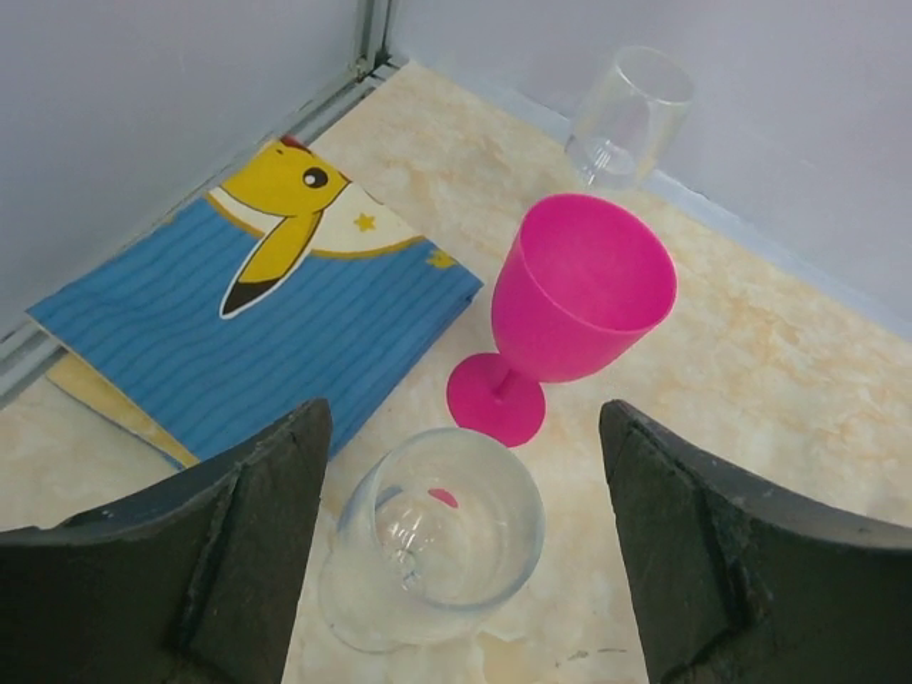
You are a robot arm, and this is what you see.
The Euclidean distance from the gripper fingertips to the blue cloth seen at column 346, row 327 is 24.8 cm.
